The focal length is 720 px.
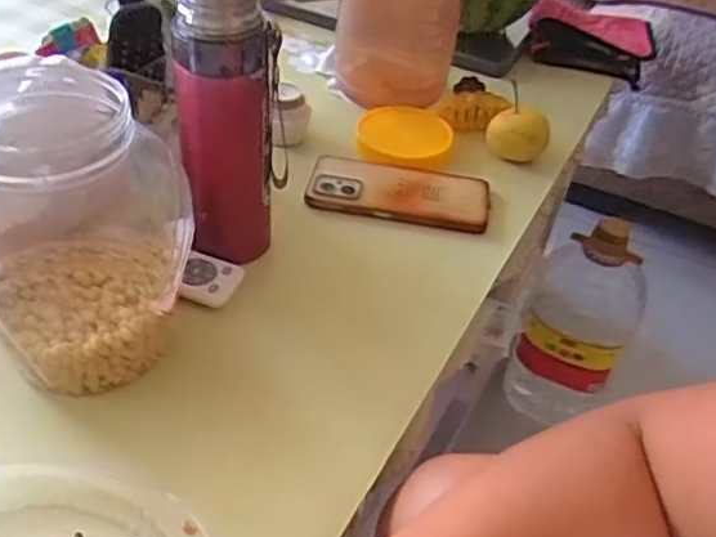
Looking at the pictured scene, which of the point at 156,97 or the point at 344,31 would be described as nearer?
the point at 156,97

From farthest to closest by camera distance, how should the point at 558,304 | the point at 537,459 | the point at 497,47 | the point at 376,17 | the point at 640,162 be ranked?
the point at 640,162 → the point at 558,304 → the point at 497,47 → the point at 376,17 → the point at 537,459

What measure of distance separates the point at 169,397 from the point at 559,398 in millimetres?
709

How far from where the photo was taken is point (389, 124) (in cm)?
71.5

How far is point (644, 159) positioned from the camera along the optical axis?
1306 mm

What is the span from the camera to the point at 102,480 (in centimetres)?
40.8

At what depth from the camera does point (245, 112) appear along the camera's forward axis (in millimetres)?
502

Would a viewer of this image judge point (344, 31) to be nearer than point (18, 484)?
No

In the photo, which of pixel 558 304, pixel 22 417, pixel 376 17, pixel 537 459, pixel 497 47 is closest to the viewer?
pixel 537 459

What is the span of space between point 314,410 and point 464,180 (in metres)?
0.279

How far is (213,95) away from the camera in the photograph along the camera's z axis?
19.21 inches

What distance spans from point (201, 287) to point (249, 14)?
7.82 inches

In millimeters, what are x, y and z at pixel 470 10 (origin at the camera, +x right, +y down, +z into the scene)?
(130, -298, 837)

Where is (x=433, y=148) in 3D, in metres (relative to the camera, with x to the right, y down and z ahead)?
(0.073, -0.115, 0.696)

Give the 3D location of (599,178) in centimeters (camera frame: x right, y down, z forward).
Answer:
(45.5, -17.0, 135.7)

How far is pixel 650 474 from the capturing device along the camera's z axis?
1.137ft

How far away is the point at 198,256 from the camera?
1.823 feet

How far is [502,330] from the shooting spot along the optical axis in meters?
0.972

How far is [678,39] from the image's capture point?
1.206 m

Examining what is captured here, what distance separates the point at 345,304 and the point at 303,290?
35 mm

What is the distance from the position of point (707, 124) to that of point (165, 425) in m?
1.151

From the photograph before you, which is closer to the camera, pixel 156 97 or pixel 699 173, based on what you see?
pixel 156 97

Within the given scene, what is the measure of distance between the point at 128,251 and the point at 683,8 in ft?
3.698
